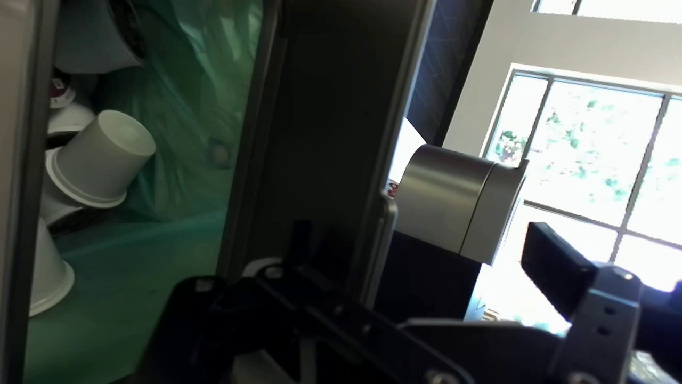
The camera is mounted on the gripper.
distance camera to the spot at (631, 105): 325.7 centimeters
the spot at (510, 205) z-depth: 40.9 centimeters
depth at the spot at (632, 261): 316.8 centimeters
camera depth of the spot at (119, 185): 24.9 centimeters
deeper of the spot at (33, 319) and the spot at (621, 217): the spot at (621, 217)
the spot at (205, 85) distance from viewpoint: 22.7 centimeters
